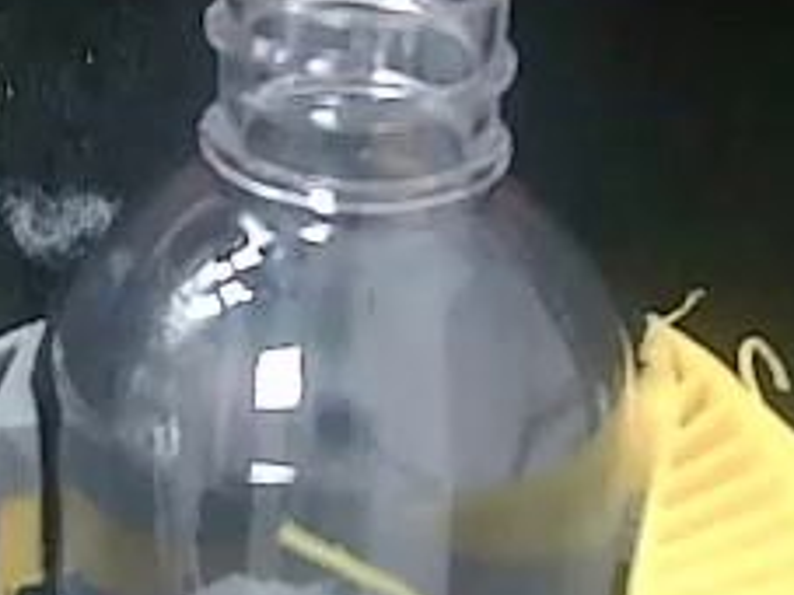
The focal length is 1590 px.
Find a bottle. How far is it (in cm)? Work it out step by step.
Position in the image: (341, 334)
Endpoints: (57, 478), (623, 464)
Size in pixels = sqrt((623 - 57)**2 + (478 - 464)**2) = 566 px
Physical size ~ 4.0 cm
Distance = focal length * physical size / size in pixels = 1590 * 4.0 / 566 = 11.2 cm
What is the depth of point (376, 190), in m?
0.109
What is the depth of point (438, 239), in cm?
11.0
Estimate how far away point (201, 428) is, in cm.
10.6
